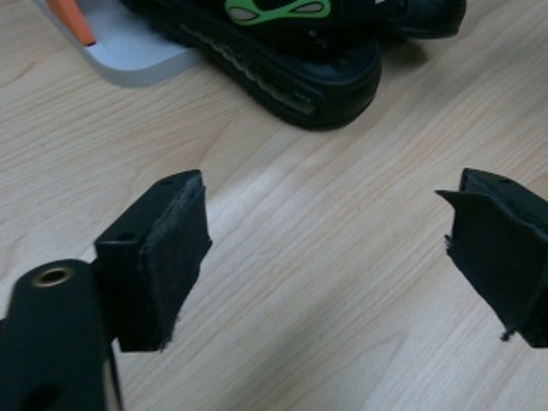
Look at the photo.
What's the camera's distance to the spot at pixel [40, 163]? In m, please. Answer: 0.183 m
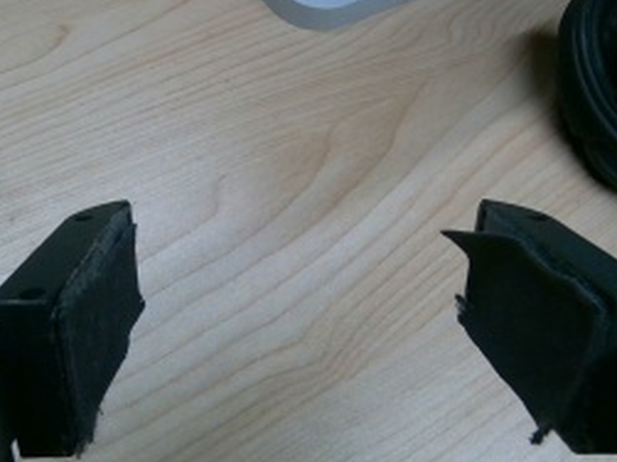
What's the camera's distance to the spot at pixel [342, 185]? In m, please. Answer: 0.210 m
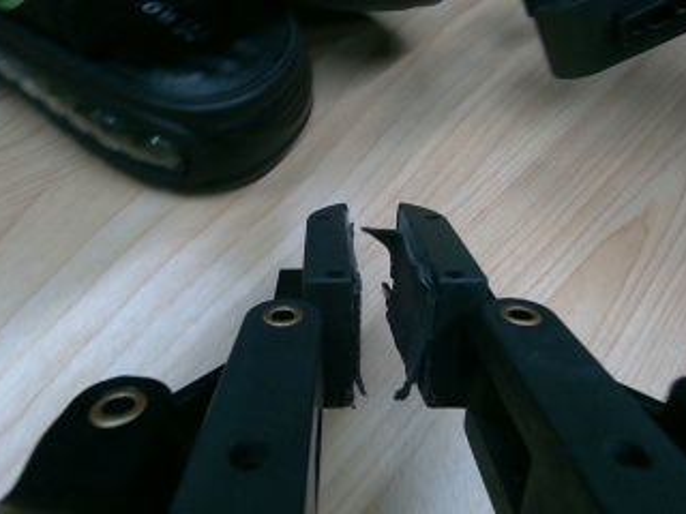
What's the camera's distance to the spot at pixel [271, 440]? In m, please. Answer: 0.052 m
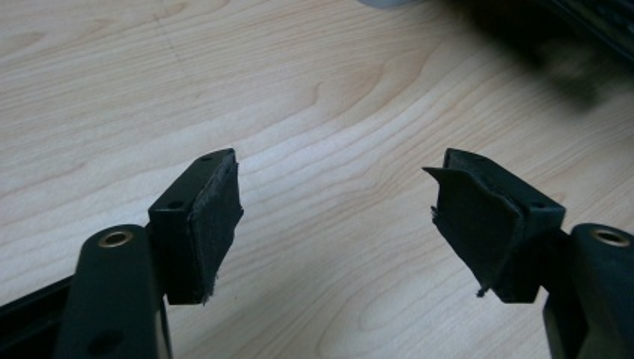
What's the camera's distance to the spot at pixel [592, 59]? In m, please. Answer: 0.267 m
